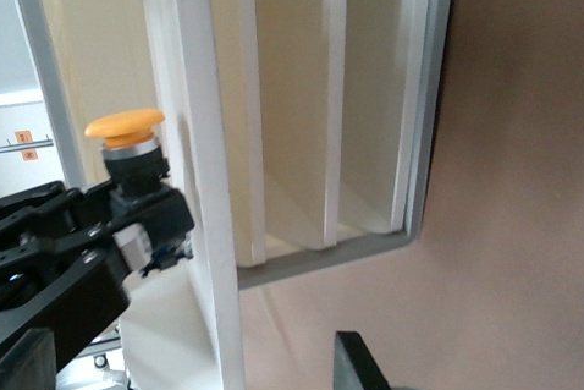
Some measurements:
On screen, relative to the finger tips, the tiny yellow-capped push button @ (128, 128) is higher.
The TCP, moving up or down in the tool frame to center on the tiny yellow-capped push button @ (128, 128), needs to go 3 in up.
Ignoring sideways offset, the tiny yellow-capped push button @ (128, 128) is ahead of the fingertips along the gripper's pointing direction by 3 in.
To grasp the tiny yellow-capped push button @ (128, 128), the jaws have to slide left.
